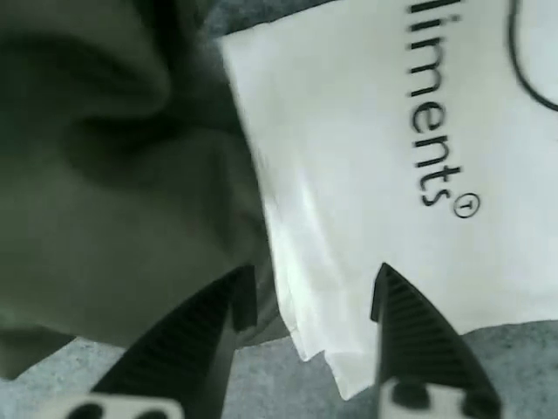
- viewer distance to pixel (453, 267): 0.184 m.
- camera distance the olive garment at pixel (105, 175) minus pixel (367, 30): -0.038 m.
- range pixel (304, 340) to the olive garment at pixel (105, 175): 0.103 m.
